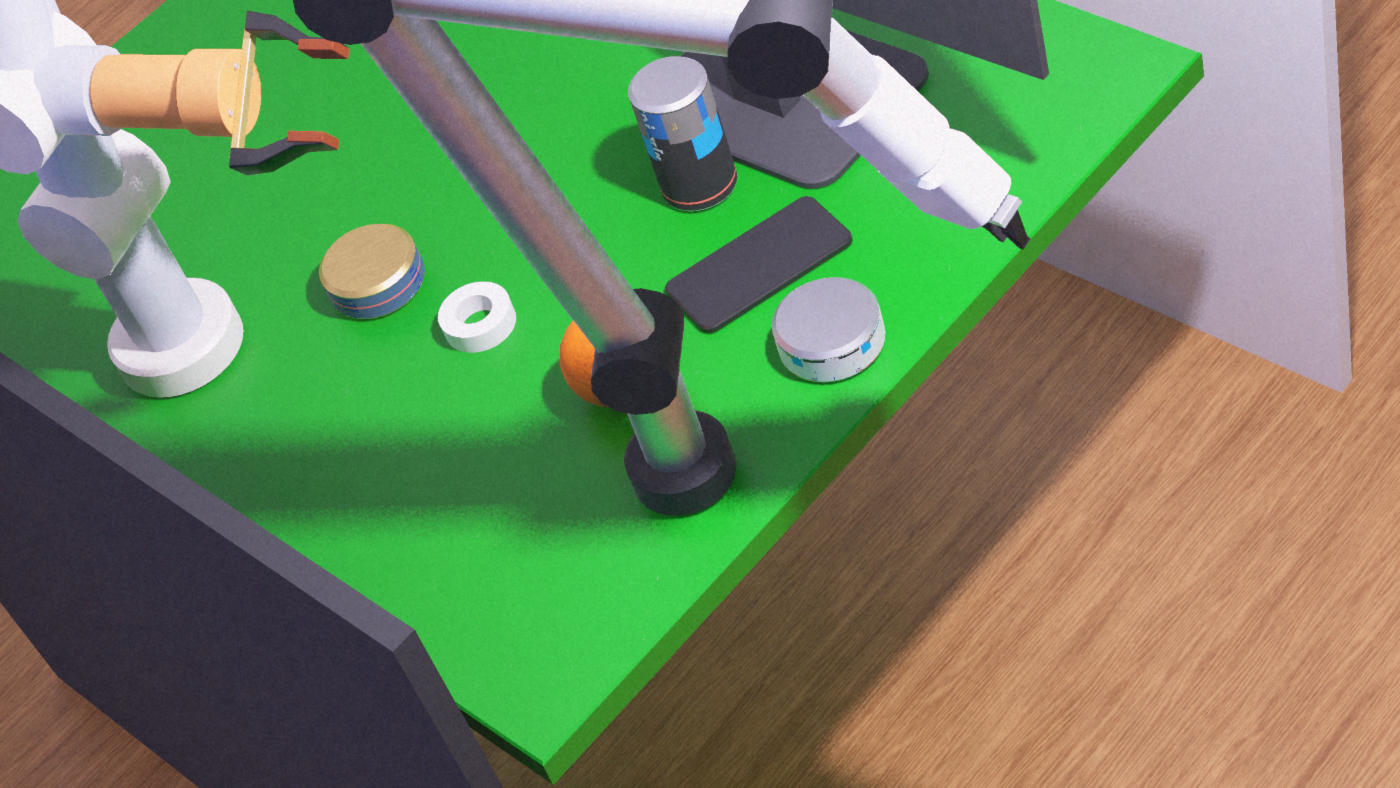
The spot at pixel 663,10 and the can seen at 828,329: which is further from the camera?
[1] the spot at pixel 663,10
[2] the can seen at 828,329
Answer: [2] the can seen at 828,329
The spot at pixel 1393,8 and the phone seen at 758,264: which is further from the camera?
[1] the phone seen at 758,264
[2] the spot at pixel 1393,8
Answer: [2] the spot at pixel 1393,8
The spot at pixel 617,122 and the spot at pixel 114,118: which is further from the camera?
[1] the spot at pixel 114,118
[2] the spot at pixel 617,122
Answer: [2] the spot at pixel 617,122
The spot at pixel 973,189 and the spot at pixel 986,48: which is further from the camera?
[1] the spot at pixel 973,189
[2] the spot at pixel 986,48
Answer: [2] the spot at pixel 986,48
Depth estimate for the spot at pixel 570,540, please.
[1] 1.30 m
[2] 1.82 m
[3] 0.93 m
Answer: [2] 1.82 m
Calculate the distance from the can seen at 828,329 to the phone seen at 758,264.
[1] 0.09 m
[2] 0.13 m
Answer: [2] 0.13 m
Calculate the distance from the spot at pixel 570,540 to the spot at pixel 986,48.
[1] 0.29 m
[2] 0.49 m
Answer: [2] 0.49 m
